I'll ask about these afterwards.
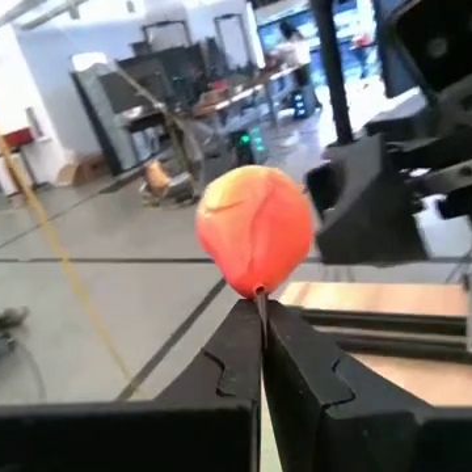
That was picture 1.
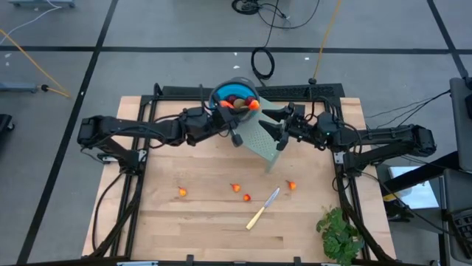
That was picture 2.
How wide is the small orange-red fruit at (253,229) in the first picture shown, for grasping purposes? Roughly 31 mm.
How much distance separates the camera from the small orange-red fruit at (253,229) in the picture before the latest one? Roughly 104 mm.
